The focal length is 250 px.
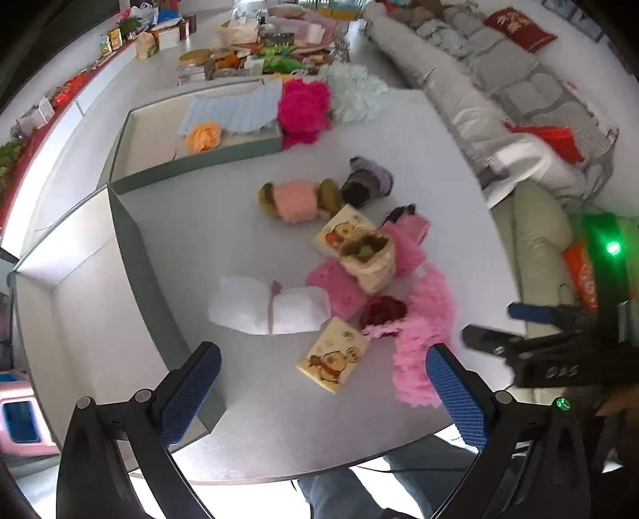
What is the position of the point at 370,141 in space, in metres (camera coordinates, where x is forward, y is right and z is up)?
(0.428, 0.095, 0.257)

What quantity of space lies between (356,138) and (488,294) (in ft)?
1.263

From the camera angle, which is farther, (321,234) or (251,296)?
(321,234)

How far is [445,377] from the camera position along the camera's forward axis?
85 millimetres

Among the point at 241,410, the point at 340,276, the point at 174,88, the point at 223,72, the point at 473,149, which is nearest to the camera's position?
the point at 241,410

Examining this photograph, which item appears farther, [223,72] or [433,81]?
[433,81]

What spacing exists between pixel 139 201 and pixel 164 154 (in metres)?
0.101

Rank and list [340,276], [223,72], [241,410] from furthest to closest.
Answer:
[223,72]
[340,276]
[241,410]

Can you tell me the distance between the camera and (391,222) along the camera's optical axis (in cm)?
32.8

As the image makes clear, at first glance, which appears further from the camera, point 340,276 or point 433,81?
point 433,81

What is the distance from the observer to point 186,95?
0.373m

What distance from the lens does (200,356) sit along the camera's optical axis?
0.290ft

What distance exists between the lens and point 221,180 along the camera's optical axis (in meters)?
0.346

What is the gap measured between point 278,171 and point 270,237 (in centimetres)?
12.1

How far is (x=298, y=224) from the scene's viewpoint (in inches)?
13.45

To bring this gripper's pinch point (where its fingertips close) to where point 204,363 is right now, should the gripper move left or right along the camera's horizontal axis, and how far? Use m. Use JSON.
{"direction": "left", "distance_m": 0.048}

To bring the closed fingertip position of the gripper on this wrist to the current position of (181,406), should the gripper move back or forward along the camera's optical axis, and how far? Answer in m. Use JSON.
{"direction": "back", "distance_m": 0.064}

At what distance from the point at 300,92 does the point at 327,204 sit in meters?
0.216

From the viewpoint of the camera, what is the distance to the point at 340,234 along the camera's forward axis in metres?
0.327

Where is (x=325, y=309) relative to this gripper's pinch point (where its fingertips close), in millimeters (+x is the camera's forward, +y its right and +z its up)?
(137, 5, -5)

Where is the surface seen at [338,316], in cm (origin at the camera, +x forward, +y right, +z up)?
(29.9, 2.0, -5.4)

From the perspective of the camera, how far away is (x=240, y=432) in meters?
0.241

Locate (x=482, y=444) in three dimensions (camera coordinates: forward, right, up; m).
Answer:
(0.050, 0.049, -0.053)

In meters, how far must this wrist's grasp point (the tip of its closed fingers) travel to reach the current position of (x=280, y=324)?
0.130

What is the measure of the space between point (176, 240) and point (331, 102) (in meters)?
0.357

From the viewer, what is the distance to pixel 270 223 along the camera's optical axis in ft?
1.100

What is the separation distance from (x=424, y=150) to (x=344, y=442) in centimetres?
55.6
